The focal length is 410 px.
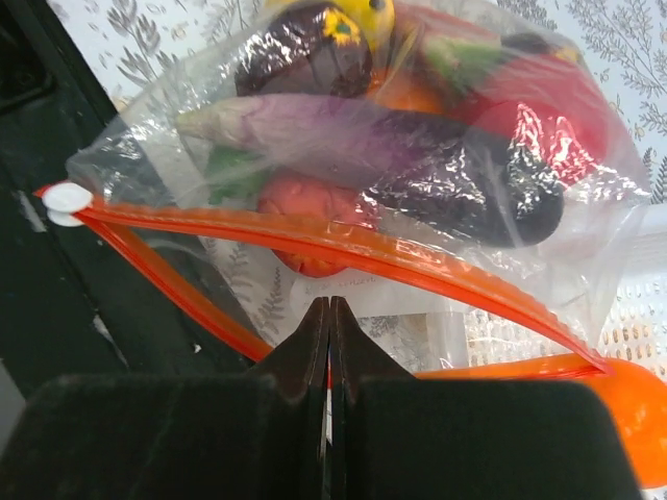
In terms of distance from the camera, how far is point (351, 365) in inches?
3.33

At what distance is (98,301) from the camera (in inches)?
9.85

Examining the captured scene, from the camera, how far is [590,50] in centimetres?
34.7

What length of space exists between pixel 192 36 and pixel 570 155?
25.0 cm

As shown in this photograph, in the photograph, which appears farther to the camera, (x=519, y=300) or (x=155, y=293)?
(x=155, y=293)

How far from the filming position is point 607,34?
35.3 centimetres

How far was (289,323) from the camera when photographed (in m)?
0.27

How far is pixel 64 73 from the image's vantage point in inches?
10.33

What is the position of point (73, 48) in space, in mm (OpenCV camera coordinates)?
(-170, -135, 264)

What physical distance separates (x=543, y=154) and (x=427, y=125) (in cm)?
4.8

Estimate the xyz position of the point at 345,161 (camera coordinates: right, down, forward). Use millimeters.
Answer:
(5, -37, 163)

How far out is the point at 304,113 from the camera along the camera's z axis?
0.17 meters

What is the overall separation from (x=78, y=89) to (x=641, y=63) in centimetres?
45.2

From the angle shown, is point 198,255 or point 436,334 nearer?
point 198,255

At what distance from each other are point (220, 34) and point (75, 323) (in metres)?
0.21

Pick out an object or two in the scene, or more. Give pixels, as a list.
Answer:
- purple eggplant [365, 135]

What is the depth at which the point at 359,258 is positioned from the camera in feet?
0.43
